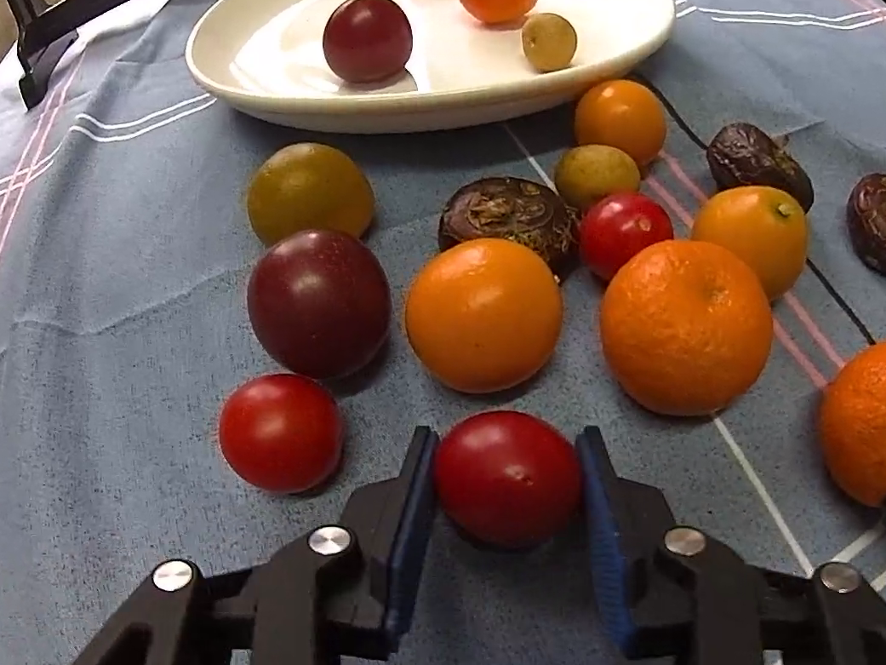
With only the camera's flash as light, would the greenish fruit located at 309,191 receive less flash light than the red tomato located at 507,478?
(A) yes
(B) no
A
A graduated filter darkens the photo progressively toward its top edge. Which of the dark plum or the red tomato located at 507,478 gets darkened more?
(A) the red tomato
(B) the dark plum
B
With zero at the image's left edge, would a horizontal ruler reading at the small tan fruit located at 549,41 exceed one at the dark plum?
(A) no
(B) yes
B
Printing this photo line by line beginning at the top, would the greenish fruit located at 309,191 start printing earlier than the dark plum?
(A) yes
(B) no
B
If the photo is rotated 90 degrees clockwise, which ends up farther left: the red tomato located at 507,478 or the greenish fruit located at 309,191?
(A) the red tomato
(B) the greenish fruit
A
